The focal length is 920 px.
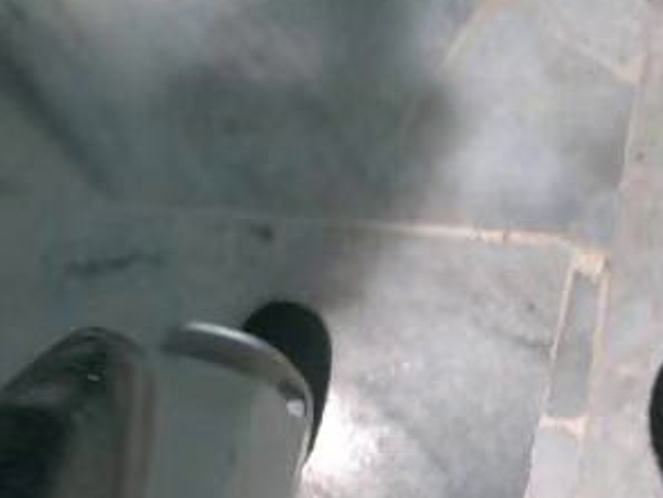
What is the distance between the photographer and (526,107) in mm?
636

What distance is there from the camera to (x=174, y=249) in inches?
24.79

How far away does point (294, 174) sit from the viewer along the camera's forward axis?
2.073ft

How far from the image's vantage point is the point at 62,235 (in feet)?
2.06

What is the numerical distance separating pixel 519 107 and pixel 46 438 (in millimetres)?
596

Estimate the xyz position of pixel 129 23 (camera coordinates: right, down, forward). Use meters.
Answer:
(-0.137, -0.153, 0.634)

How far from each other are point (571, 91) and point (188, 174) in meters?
0.27

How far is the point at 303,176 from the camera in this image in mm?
632

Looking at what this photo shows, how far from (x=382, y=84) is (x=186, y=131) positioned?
13.7 centimetres

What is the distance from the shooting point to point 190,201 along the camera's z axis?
0.63 meters

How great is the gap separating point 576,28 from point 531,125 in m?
0.07

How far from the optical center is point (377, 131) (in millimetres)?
633

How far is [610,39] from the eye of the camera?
63.9cm

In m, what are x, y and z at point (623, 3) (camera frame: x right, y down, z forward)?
(0.199, -0.167, 0.640)

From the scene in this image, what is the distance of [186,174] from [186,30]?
98 millimetres

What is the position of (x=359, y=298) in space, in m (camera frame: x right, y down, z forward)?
(0.019, 0.034, 0.631)

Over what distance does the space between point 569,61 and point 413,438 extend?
279mm

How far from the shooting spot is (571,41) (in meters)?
0.64
